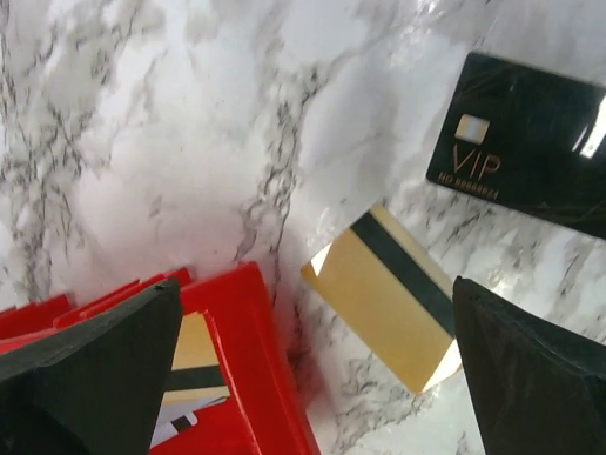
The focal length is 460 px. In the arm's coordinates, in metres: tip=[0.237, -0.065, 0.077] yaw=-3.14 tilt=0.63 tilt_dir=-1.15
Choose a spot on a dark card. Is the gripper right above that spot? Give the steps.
Dark card: at (571, 153)
Going straight down, the gripper lands at: (363, 231)
Offset right in the picture ~ 0.081 m
Offset up in the picture ~ 0.037 m
Picture right, in the arm's axes = (cos(yaw), sin(yaw)) = (cos(-3.14), sin(-3.14)) = (-1.000, -0.002)
Picture up, in the arm's axes = (-sin(yaw), cos(yaw)) = (0.002, -1.000)
Move = offset right * picture right + offset up * picture up = 0.081 * (-1.000, -0.002) + 0.037 * (0.002, -1.000) = (-0.081, -0.037) m
Goal = tip + move = (0.237, -0.065) + (-0.081, -0.037) = (0.156, -0.102) m
Length of the move = sqrt((-0.081)**2 + (-0.037)**2) = 0.089 m
Lined up (within 0.02 m)? 0.089 >= 0.02, so no
